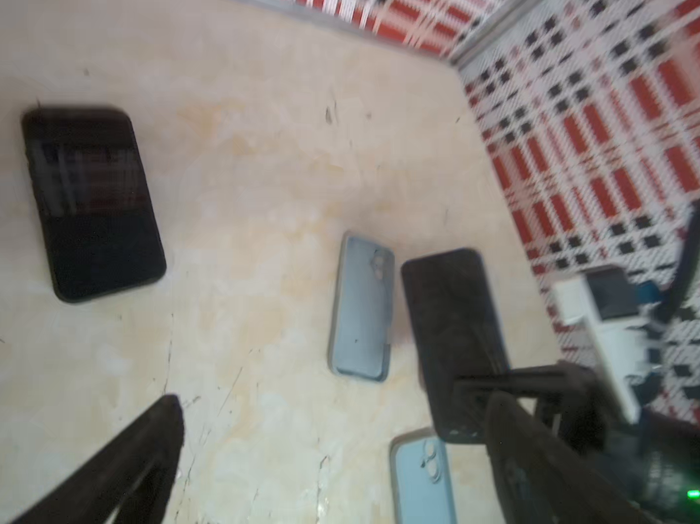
is the phone seen at (86, 168) more right than the gripper fingers
No
how much further forward from the gripper tips to the phone seen at (86, 168)
202 millimeters
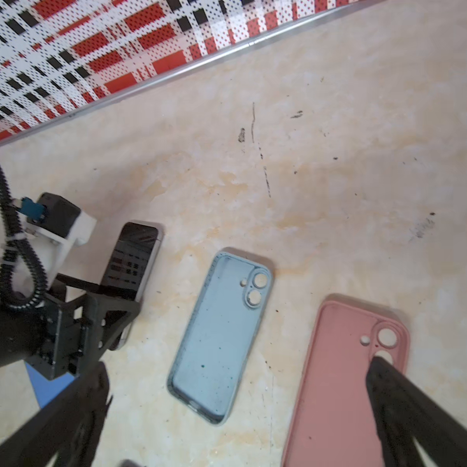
is the pink phone case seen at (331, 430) more right than the gripper fingers
Yes
how much further forward from the gripper tips to the pink phone case
60 millimeters
